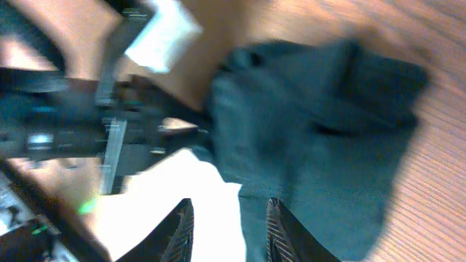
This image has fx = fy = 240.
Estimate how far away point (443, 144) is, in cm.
17.7
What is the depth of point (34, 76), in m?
0.129
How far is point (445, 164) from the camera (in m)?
0.178
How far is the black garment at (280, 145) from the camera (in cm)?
20.3
